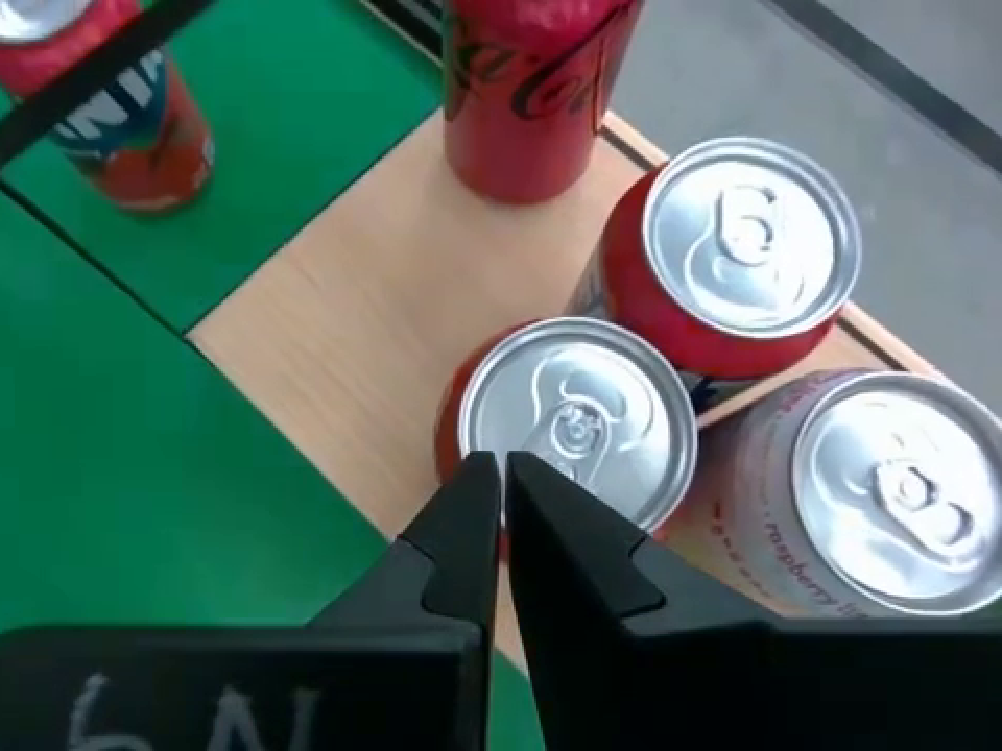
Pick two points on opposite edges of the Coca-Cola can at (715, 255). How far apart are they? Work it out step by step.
Real size ≈ 5.9 cm
Opposite edges: (630, 190), (822, 337)
Size in the image = √((822 - 630)² + (337 - 190)²) = 242 px
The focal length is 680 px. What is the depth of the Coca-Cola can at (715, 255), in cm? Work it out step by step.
Distance from the camera = focal length · real size / size in the image = 680 · 5.9 / 242 = 16.6 cm
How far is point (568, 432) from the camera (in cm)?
15.2
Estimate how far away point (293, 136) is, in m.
0.36
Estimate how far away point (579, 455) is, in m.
0.15
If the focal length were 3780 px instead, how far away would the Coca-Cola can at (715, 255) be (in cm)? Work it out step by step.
Distance from the camera = focal length · real size / size in the image = 3780 · 5.9 / 242 = 92.2 cm
